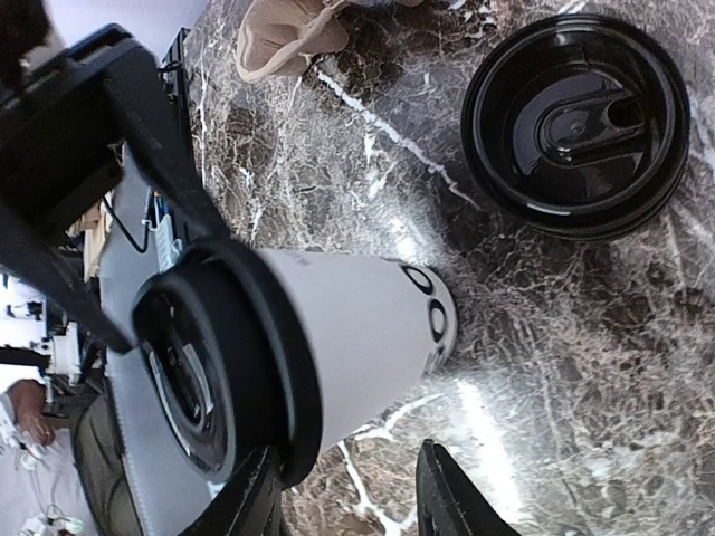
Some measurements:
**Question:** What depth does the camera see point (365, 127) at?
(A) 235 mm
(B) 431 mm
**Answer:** (A)

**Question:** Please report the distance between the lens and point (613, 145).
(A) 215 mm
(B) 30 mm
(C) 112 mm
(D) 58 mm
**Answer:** (C)

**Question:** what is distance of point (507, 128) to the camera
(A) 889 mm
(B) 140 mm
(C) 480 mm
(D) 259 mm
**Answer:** (B)

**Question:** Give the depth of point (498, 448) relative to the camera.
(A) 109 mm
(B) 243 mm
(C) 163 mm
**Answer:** (C)

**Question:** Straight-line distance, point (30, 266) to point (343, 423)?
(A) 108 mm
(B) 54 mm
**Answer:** (A)

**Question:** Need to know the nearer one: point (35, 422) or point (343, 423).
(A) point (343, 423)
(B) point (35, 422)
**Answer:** (A)

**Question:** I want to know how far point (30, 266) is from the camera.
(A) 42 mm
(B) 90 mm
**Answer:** (B)

